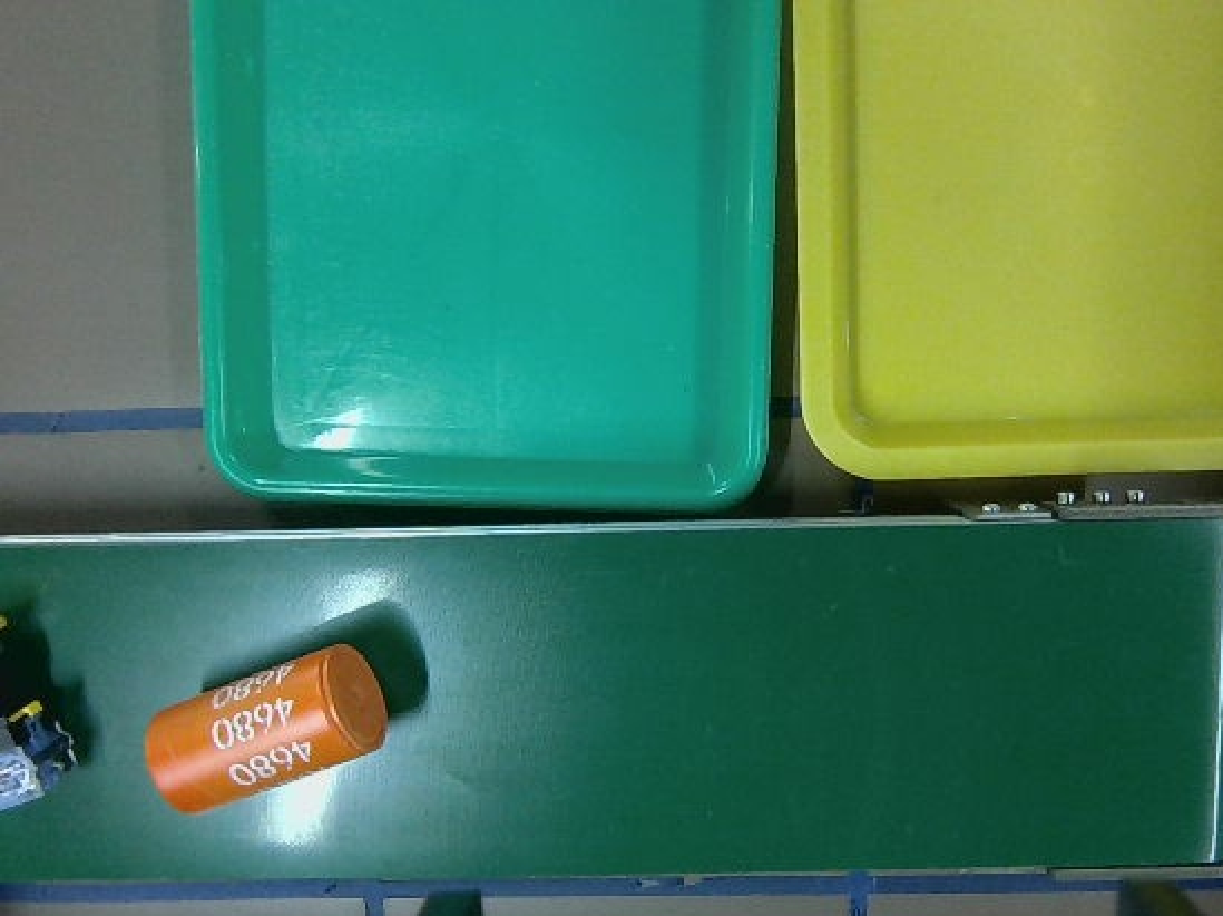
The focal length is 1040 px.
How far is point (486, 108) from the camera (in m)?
0.464
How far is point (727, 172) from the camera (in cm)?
46.5
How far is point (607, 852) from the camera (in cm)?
44.4
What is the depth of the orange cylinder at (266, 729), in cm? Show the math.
Physical size ≈ 9.4 cm
Endpoints: (149, 772), (377, 689)
Size in the image = sqrt((377 - 149)^2 + (772 - 689)^2) = 243 px
Depth = focal length * physical size / size in the image = 1040 * 9.4 / 243 = 40.2 cm
